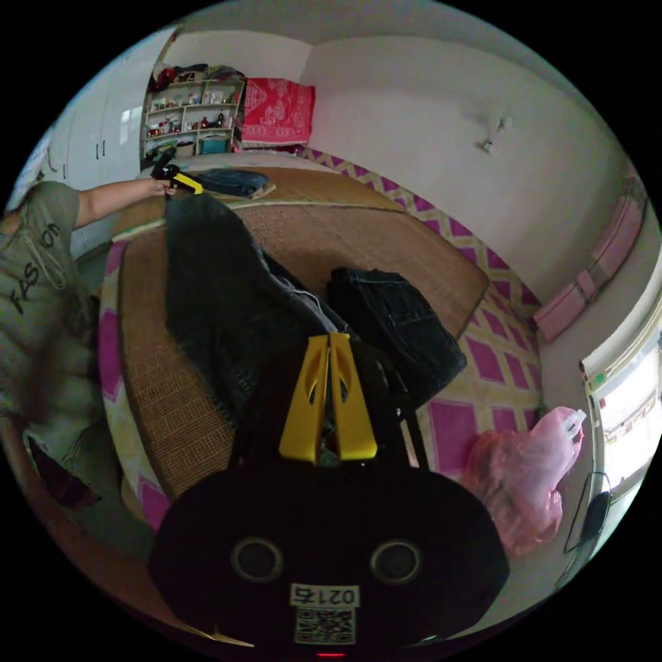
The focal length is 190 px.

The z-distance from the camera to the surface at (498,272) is 1.43 m.
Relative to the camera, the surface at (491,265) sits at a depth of 1.46 m.
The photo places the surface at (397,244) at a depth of 1.10 m.
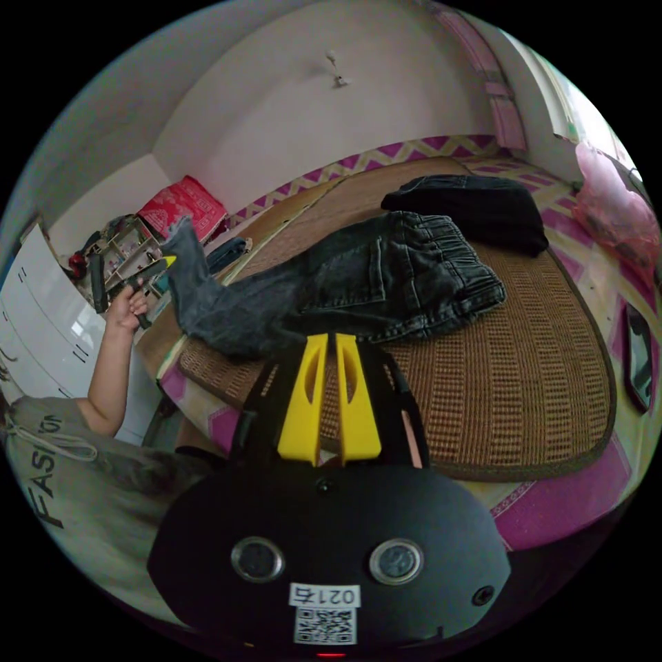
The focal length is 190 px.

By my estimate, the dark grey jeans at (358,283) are 0.36 m from the camera.
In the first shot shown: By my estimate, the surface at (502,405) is 0.62 m from the camera.
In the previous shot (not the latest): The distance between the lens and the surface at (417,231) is 1.42 m.
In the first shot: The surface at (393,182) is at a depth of 1.76 m.
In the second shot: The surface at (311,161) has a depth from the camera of 1.72 m.
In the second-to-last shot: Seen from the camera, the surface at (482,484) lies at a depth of 0.36 m.
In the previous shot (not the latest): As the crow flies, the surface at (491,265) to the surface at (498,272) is 0.10 m.
